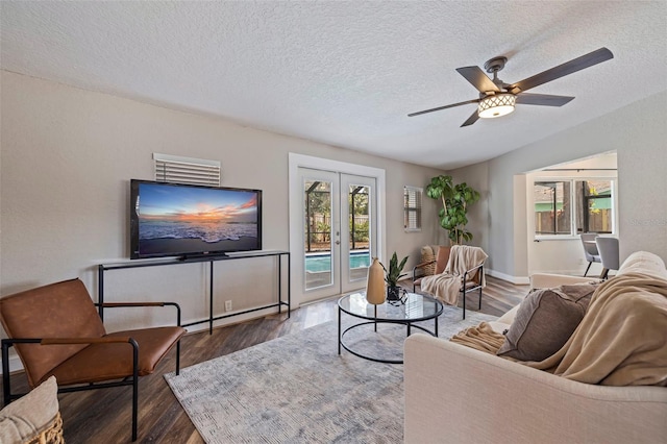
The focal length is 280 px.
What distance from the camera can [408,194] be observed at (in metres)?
5.85

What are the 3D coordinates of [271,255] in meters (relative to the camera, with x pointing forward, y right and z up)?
(3.67, -0.82, -0.45)

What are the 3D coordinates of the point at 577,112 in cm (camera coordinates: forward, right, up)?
(333, 292, 131)

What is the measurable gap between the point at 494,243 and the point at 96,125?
6406mm

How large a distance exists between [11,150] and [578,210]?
8449mm

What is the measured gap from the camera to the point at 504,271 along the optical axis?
5.36 metres

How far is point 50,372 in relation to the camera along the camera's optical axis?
1.59 meters

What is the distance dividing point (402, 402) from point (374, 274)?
96 cm

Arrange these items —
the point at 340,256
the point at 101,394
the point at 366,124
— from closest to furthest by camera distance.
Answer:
1. the point at 101,394
2. the point at 366,124
3. the point at 340,256

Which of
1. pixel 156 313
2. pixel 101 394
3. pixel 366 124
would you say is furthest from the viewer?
pixel 366 124

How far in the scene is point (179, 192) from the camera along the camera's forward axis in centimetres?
286

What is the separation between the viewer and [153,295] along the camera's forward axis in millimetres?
2875

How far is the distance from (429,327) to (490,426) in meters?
2.18

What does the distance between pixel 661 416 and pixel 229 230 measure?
3.24 meters

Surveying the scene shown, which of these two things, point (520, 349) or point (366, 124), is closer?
point (520, 349)

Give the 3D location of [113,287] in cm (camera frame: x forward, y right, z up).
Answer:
(265, -210, -62)

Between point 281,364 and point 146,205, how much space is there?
1939 millimetres

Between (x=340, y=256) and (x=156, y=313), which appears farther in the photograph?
(x=340, y=256)

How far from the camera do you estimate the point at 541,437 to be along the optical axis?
881 millimetres

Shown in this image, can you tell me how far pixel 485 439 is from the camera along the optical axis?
3.25ft

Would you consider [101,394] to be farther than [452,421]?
Yes

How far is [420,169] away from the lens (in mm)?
6094

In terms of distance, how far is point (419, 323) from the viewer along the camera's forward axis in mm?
3098
